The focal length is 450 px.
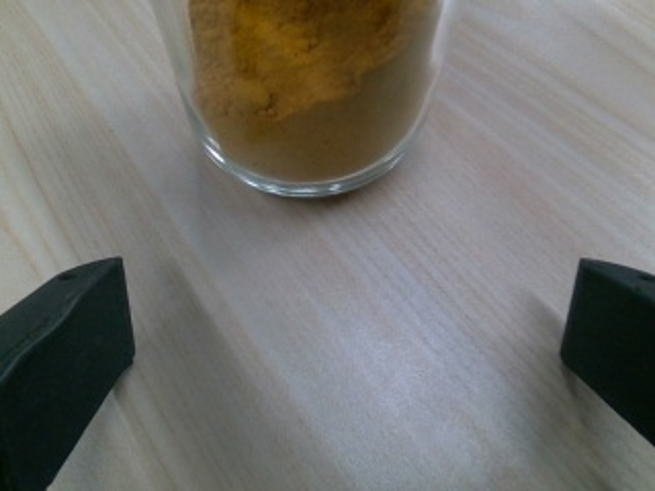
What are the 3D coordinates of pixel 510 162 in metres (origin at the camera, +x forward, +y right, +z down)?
(0.156, 0.063, -0.029)

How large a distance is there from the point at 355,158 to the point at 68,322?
3.50 inches

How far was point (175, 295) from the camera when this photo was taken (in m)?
0.13

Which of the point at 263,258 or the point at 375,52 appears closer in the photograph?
the point at 375,52

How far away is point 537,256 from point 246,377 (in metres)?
0.10

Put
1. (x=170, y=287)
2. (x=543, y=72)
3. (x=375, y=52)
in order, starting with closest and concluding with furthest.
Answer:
(x=375, y=52), (x=170, y=287), (x=543, y=72)

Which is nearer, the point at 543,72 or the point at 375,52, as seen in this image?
the point at 375,52

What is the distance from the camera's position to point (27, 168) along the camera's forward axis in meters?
0.15

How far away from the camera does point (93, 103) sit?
16.6 cm

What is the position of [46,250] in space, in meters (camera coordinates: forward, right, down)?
(0.138, -0.091, 0.002)

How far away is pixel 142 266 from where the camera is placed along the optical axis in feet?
0.45

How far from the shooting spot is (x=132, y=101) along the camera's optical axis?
167 mm

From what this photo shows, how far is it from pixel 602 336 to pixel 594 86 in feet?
0.40

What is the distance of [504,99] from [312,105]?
0.300 feet

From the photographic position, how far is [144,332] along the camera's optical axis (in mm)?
127

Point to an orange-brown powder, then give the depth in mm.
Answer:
(303, 62), 102 mm

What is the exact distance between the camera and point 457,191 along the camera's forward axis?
15.1 cm

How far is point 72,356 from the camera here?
0.07 m
